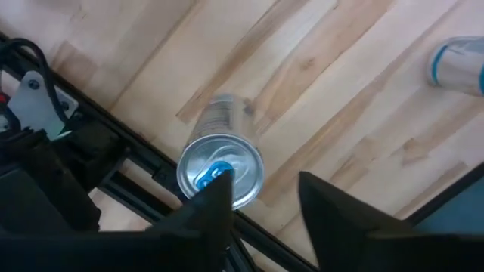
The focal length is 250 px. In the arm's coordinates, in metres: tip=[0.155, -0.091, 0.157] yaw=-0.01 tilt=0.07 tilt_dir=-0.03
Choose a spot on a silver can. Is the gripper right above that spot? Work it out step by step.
Silver can: at (221, 150)
Spot straight below the gripper: (257, 149)
Offset right in the picture ≈ -0.021 m
Offset up in the picture ≈ 0.000 m
Picture right, in the arm's axes = (cos(yaw), sin(yaw)) = (cos(-0.01), sin(-0.01)) = (1.000, -0.010)
Picture up, in the arm's axes = (-sin(yaw), cos(yaw)) = (0.010, 1.000)
Move = offset right × picture right + offset up × picture up = -0.021 × (1.000, -0.010) + 0.000 × (0.010, 1.000) = (-0.021, 0.000) m
Goal = tip + move = (0.155, -0.091) + (-0.021, 0.000) = (0.134, -0.091) m
Length of the move = √((-0.021)² + 0.000²) = 0.021 m
Lined up (within 0.02 m)? 0.021 ≥ 0.02, so no
